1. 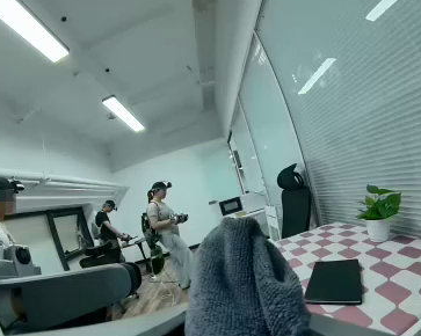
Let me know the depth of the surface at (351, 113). 2 feet.
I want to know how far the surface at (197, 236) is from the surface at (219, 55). 12 feet.
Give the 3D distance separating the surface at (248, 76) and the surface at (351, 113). 5 feet.
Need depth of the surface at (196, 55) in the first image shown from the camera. 9 feet.
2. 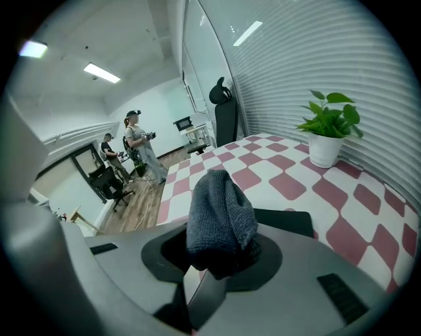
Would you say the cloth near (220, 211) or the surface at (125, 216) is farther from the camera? The surface at (125, 216).
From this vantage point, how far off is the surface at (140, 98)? 8 feet.
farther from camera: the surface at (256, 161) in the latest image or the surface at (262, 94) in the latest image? The surface at (262, 94) in the latest image.
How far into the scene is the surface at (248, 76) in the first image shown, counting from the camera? 6 feet.
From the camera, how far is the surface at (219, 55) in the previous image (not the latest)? 9 feet.
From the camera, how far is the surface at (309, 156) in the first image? 4 feet.
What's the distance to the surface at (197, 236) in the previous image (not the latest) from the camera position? 13 feet.
